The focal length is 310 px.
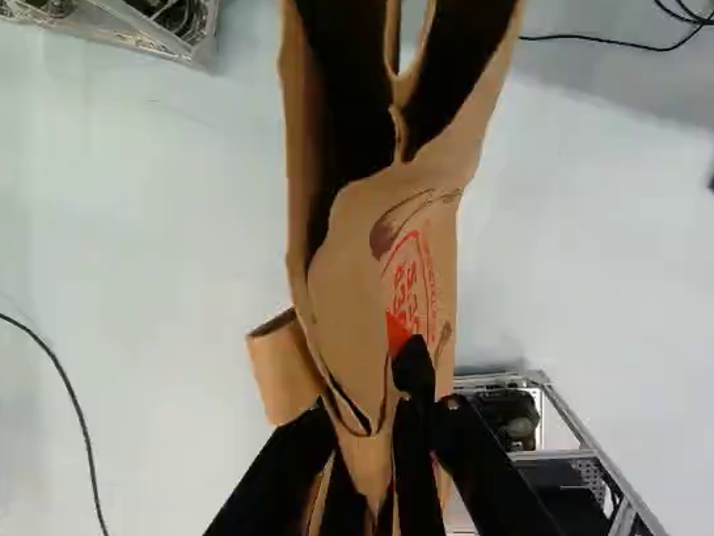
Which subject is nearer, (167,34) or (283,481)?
(283,481)

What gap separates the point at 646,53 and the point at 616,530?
0.880 metres

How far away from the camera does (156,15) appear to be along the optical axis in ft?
1.960

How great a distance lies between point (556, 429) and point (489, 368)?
0.270 metres

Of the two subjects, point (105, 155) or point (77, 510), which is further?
point (77, 510)

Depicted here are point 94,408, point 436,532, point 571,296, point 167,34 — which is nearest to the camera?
point 436,532

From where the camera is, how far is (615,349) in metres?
0.756

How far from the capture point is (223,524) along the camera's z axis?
0.285 feet

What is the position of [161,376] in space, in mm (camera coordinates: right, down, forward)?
(-574, 322, 962)

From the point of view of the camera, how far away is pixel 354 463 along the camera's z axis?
0.333 feet

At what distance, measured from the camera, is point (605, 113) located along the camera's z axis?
642 mm

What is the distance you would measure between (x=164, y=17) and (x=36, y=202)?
25.11 inches

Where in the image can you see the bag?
(342, 254)

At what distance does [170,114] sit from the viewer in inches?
30.66

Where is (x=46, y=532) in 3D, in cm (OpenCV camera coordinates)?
(-117.9, 100.5, 119.1)

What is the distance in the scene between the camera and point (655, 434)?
79.0cm

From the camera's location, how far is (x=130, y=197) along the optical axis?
84.5 centimetres

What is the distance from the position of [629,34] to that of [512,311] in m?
0.648
